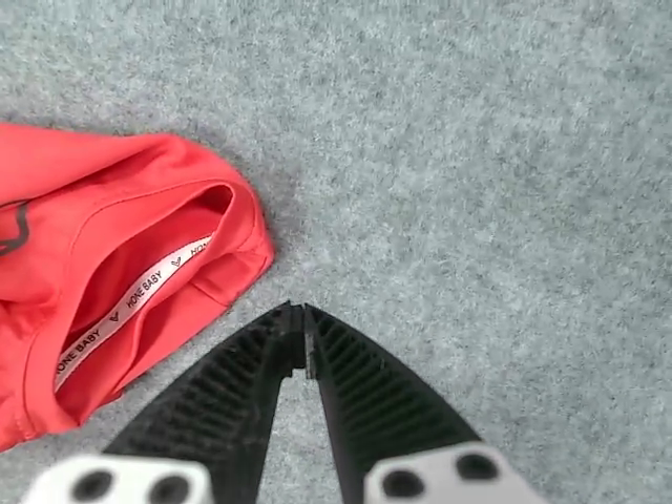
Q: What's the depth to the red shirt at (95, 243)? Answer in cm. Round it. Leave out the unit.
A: 19
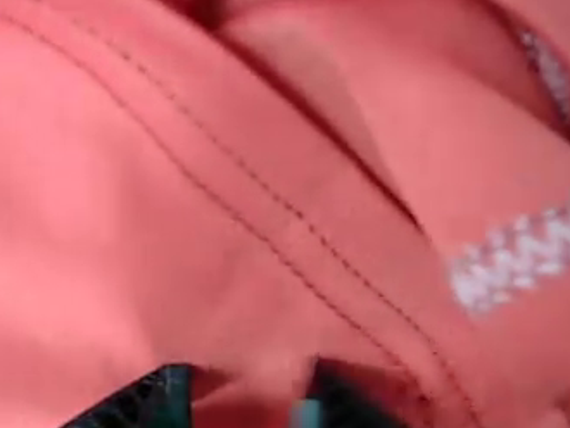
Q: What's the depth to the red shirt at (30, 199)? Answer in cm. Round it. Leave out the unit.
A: 12
